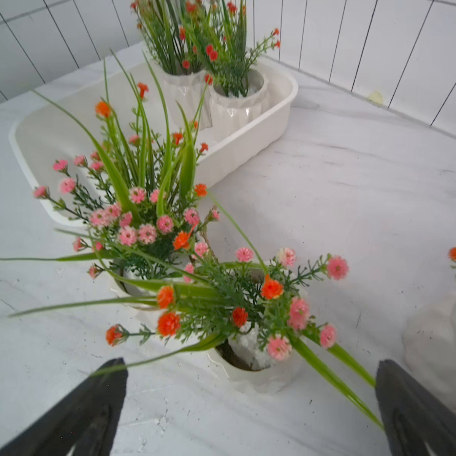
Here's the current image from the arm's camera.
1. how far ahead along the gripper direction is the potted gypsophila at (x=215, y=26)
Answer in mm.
296
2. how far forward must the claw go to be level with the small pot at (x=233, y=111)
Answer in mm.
309
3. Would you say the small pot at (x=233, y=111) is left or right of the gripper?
left
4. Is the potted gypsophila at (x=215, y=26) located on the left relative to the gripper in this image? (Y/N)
Y
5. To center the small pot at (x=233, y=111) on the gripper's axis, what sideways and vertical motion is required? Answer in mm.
left by 25, then up by 65
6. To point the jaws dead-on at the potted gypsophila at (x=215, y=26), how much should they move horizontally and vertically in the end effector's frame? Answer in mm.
left by 42, then up by 150
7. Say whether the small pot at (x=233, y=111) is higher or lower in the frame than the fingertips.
higher
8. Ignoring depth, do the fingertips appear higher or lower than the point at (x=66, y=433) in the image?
higher
